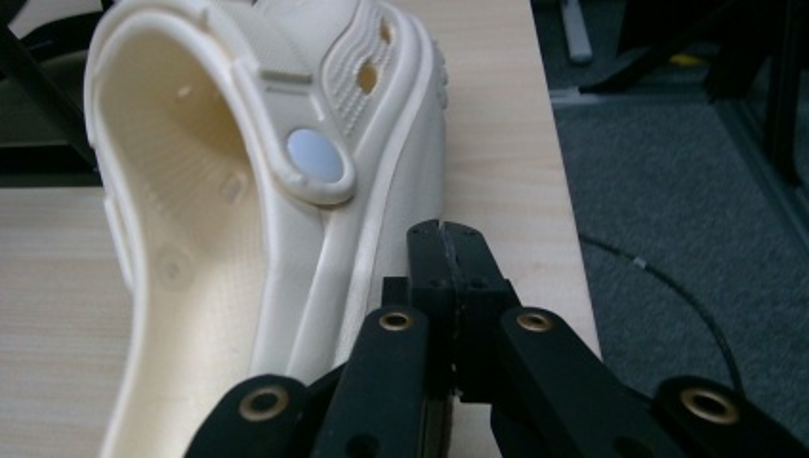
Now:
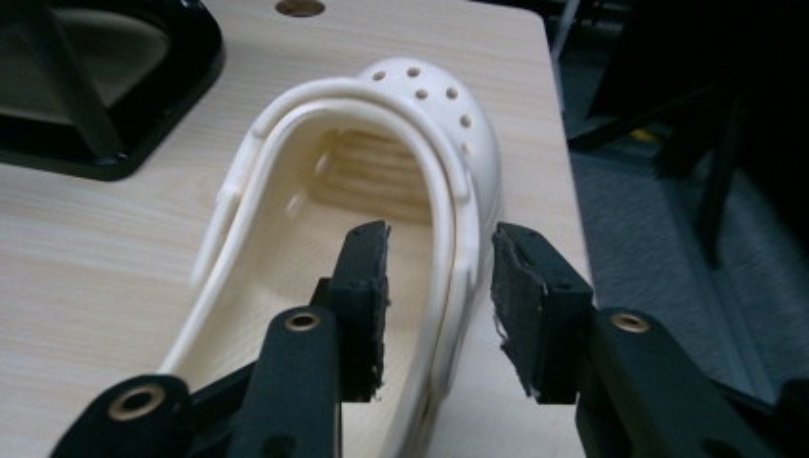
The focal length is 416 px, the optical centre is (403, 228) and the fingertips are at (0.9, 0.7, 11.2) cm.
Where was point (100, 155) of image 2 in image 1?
[93, 164]
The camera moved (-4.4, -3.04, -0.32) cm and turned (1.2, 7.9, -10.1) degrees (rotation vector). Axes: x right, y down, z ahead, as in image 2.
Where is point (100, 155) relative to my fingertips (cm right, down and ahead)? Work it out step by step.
Match in image 1: (93, 164)
Lens distortion: small
Without the rotation = (93, 164) rotated by (-1.2, -7.9, 10.1) degrees = (13, 101)
Parallax in x = 13 - 100 = -87 px
Pixels from centre = 13 - 403 = -390 px
Depth = (focal length * move right - pixels from centre * move ahead) / parallax = (416 * (-4.4) - (-390) * (-0.32)) / (-87) = (-1830.4 - 124.8) / (-87) = -1955.2 / (-87) = 22.5 cm
Right of the camera ~ -16.6 cm
Down from the camera ~ -4.0 cm
From the fingertips = (right, down, depth) - fingertips = (-16.6, -4.0, 22.5) - (0.9, 0.7, 11.2) = (-17.5, -4.7, 11.3) cm
Would closing now pinch that exact spot? no
